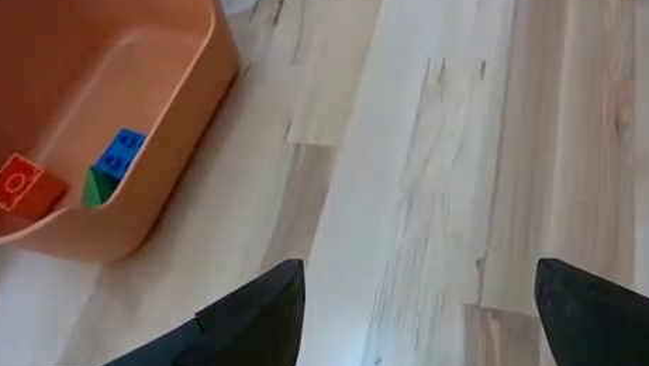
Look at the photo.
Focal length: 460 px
(1) Is pixel (582, 51) farther from the camera than pixel (49, 30), or is it the other way around?
Solution: That's pixel (49, 30).
(2) Determine whether pixel (14, 109) is located at a distance greater than 20 inches from the camera.
Solution: No.
(3) Could you estimate how far pixel (327, 133) is from the camera?
Solution: About 11.9 inches.
(4) Determine whether pixel (307, 351) is positioned at a distance of less than 5 inches from the camera.
Solution: No.
(5) Judging by depth only, is pixel (228, 306) nearer to the viewer than pixel (344, 280)?
Solution: Yes.
